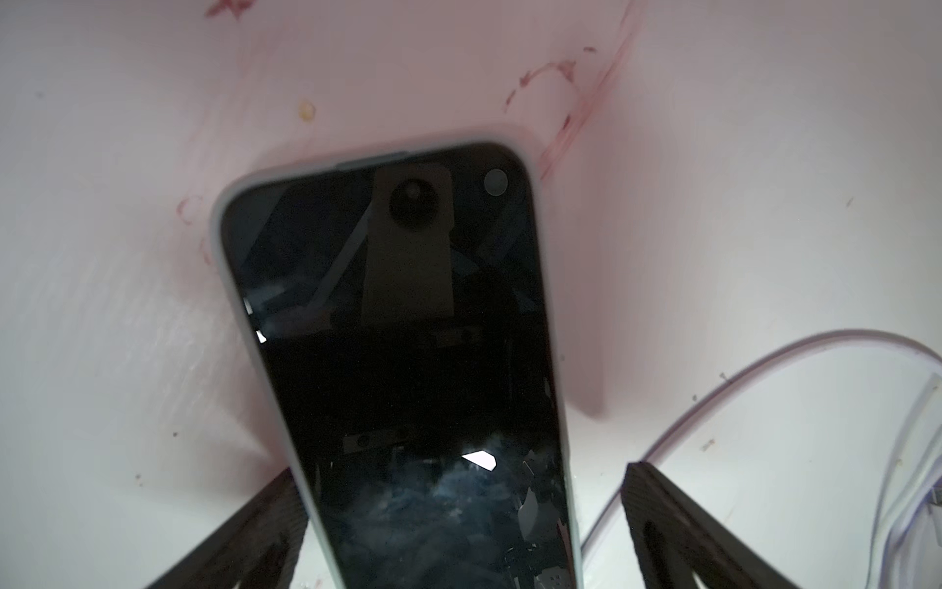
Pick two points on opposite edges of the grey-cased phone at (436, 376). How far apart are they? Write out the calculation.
Real size ≈ 7.5 cm
Opposite edges: (275, 399), (552, 360)
Apparent size = sqrt((552 - 275)^2 + (399 - 360)^2) = 280 px
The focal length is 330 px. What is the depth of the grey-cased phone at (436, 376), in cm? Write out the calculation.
Depth = focal length * real size / apparent size = 330 * 7.5 / 280 = 8.8 cm
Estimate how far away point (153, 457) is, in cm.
8.5
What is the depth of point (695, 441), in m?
0.119
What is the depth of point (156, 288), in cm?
7.8
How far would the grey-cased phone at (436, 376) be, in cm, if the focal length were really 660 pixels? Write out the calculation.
Depth = focal length * real size / apparent size = 660 * 7.5 / 280 = 17.7 cm
